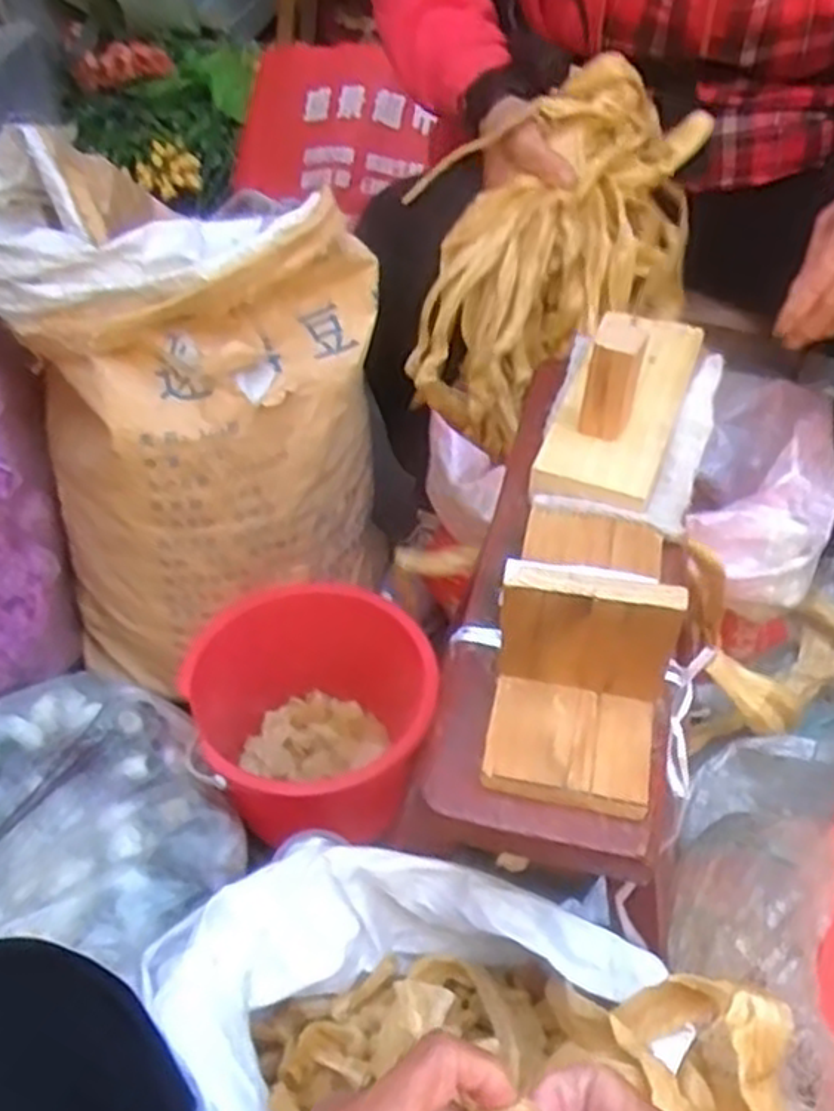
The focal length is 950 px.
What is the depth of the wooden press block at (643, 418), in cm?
61.8
